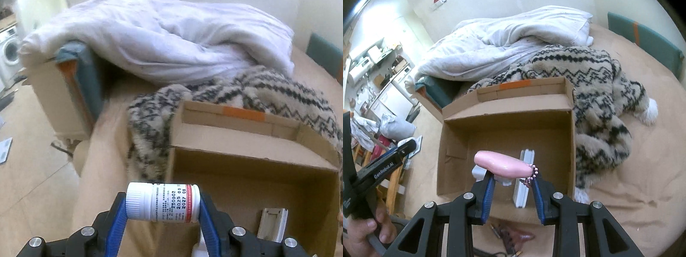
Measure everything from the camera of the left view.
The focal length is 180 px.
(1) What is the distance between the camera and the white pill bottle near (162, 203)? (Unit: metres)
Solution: 0.106
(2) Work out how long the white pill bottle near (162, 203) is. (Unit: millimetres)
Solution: 46
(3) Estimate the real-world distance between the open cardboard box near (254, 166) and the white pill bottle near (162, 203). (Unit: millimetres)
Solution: 186
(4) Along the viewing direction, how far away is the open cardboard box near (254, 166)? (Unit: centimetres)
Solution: 23.7
